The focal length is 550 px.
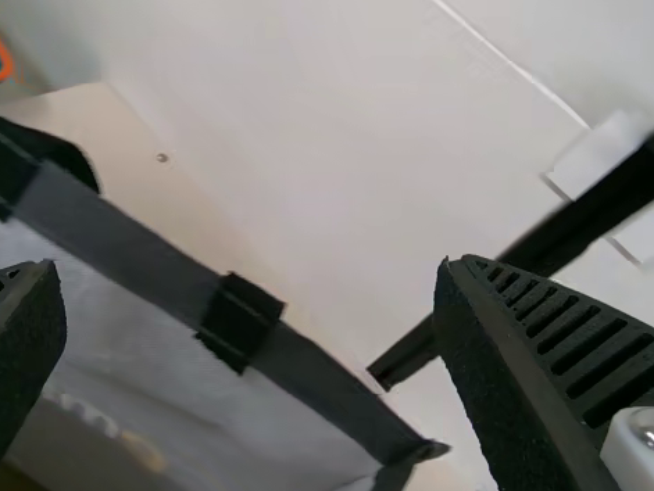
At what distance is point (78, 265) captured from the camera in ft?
0.699

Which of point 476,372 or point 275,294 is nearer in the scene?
point 476,372

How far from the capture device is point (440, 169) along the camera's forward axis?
20.54 inches

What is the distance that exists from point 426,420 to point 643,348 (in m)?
0.632

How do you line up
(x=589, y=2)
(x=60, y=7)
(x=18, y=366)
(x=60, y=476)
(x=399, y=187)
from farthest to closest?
(x=60, y=7) > (x=399, y=187) > (x=60, y=476) > (x=589, y=2) > (x=18, y=366)

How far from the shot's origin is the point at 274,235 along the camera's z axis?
705 millimetres

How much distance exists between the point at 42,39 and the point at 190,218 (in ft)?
1.438

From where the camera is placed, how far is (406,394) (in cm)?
68.0

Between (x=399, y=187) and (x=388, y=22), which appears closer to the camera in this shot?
(x=388, y=22)

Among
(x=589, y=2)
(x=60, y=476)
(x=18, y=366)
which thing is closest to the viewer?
(x=18, y=366)

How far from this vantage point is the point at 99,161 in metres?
0.703

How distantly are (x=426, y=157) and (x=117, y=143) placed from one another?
1.446ft

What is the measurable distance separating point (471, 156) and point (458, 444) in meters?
0.358

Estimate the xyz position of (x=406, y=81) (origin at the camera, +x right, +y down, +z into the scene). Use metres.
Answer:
(0.072, -0.151, 0.504)

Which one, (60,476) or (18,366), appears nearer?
(18,366)

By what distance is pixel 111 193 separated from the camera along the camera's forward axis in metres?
0.685

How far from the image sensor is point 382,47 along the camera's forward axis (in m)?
0.504

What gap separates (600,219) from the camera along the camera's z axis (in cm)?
44.8

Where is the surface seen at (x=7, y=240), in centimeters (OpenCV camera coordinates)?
(-13.2, -0.2, 21.6)

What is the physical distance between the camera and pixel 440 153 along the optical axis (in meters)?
0.515

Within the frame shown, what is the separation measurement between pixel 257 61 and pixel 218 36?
0.206 ft

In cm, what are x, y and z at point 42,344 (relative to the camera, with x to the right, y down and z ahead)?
(-5.5, 1.9, 10.3)

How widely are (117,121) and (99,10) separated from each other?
0.505 feet
